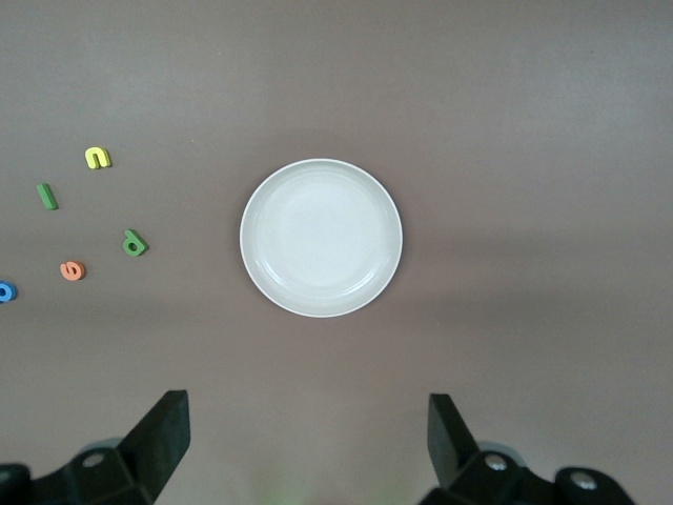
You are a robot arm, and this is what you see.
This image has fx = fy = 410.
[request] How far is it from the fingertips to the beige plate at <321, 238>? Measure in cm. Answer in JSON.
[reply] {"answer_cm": 36.2}
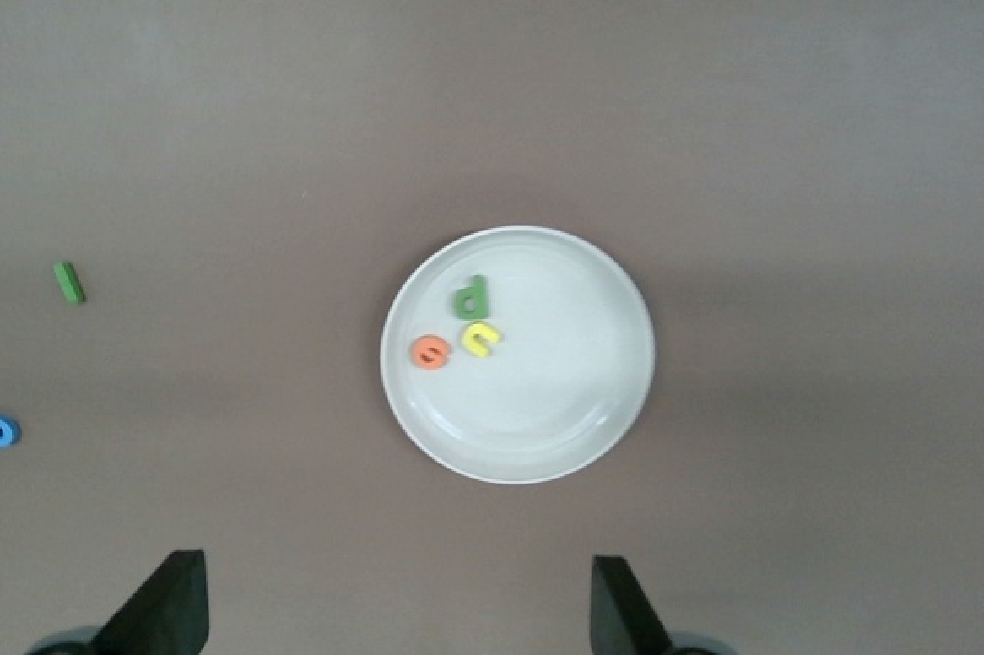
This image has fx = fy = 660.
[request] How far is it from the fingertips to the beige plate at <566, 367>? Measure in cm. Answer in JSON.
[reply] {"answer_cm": 35.2}
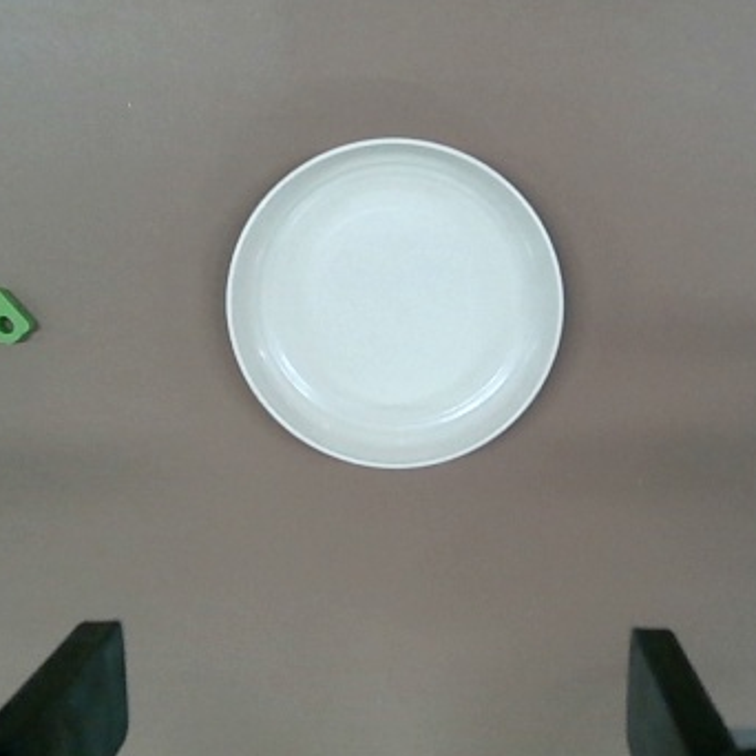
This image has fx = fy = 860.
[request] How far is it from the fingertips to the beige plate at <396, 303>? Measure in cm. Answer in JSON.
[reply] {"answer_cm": 36.9}
